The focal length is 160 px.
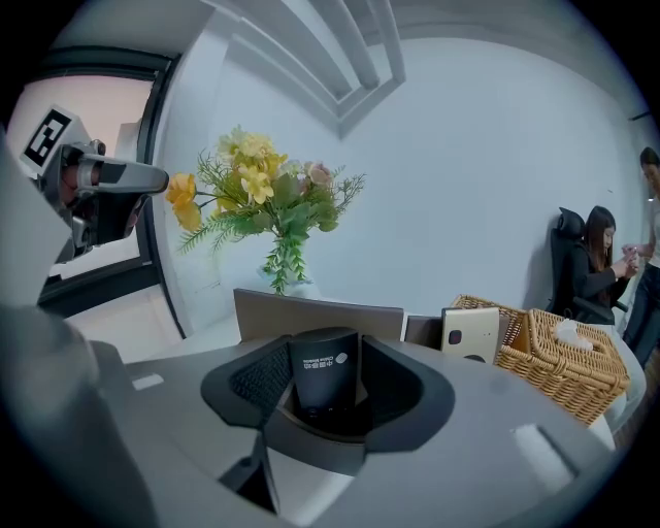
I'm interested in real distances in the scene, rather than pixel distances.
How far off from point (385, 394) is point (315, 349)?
5.3 cm

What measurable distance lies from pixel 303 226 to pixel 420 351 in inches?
8.08

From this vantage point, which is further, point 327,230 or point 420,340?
point 327,230

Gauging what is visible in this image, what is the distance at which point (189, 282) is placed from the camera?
0.28 meters

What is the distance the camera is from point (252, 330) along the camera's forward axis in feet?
0.47

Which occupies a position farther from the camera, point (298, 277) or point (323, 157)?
point (323, 157)

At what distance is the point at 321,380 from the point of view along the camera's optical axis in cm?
9.2

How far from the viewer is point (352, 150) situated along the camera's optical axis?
94.6 centimetres

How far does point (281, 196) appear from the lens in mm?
208

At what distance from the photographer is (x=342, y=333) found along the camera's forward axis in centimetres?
10.2

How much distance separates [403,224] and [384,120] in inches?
28.61

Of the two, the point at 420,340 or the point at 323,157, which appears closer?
the point at 420,340

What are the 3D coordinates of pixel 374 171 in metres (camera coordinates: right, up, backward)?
(0.307, 0.591, -0.920)

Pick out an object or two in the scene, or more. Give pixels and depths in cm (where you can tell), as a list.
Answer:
- container [308,316]: 11.9 cm
- remote control [324,372]: 9.3 cm
- wicker basket [562,361]

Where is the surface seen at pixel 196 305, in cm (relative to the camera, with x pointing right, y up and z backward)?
(-31.0, -10.5, -29.5)

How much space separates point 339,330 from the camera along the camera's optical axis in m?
0.11

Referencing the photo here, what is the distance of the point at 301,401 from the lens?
0.09 m

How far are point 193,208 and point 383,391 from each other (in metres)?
0.23
